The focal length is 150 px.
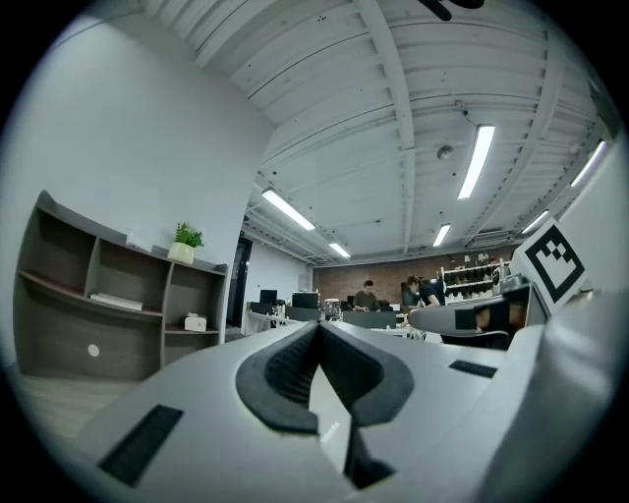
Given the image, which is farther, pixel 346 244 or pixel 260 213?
pixel 346 244

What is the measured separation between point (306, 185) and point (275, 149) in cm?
63.4

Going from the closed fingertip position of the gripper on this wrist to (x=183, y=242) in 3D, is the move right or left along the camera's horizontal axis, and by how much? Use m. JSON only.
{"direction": "left", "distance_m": 0.534}

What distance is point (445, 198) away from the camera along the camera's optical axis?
205.7 cm

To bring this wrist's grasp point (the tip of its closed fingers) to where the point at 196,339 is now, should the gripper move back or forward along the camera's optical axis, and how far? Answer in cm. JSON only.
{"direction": "forward", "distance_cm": 42.2}

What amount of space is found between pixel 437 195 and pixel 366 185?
133.3 centimetres

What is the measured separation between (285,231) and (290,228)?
0.502 ft

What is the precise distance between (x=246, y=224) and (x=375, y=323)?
10.920ft

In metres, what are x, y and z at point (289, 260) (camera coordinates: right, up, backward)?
(-0.809, -0.362, -4.893)

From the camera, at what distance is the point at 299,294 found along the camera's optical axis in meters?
2.722

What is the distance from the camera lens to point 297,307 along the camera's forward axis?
2575mm

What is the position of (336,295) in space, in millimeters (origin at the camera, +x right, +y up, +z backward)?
(771, -1525, -4834)

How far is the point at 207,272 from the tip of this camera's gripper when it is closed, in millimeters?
771

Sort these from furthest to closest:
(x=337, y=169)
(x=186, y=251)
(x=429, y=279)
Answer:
(x=429, y=279)
(x=337, y=169)
(x=186, y=251)

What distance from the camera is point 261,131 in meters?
1.110

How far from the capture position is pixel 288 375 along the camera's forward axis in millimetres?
69

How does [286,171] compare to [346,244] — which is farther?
[346,244]

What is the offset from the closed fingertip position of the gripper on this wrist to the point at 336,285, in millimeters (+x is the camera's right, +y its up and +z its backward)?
(770, -1151, -4812)

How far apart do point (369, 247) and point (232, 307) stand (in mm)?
4144

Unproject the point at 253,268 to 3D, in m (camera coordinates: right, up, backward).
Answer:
(-1.553, -0.480, -3.630)

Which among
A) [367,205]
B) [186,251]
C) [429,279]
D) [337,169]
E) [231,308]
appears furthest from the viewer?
[429,279]

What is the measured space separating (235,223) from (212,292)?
42.4 cm

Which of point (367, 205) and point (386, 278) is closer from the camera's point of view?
point (367, 205)

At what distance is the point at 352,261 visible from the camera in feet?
15.934

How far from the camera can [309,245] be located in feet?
13.971

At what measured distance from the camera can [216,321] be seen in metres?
0.577

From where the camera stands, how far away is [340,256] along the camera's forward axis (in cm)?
492.7
